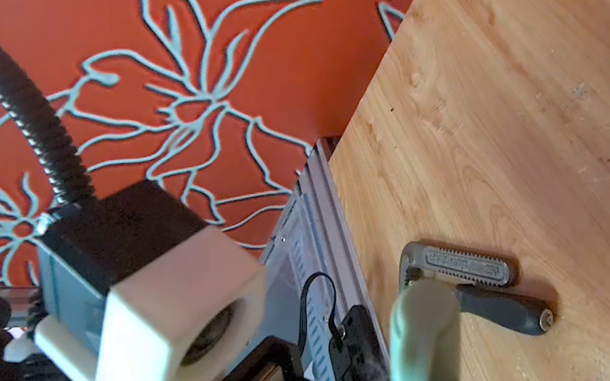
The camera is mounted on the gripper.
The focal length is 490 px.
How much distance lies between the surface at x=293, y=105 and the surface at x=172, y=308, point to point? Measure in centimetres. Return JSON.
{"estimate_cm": 47.5}
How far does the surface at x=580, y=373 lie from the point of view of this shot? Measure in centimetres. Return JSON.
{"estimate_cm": 26.1}
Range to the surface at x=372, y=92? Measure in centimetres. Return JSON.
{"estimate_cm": 51.1}
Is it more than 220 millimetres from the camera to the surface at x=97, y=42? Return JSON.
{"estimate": true}
